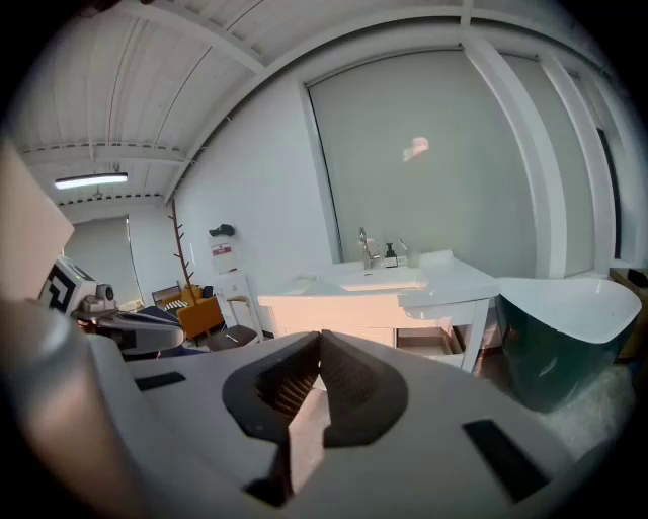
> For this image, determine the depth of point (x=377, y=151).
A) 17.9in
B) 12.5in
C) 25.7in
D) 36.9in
D
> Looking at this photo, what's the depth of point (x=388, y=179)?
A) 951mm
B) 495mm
A
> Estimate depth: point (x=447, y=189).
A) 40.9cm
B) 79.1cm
B
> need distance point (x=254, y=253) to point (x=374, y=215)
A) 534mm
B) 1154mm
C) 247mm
B
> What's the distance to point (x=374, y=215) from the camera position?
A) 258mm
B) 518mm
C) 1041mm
C
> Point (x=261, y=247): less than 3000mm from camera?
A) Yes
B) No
A
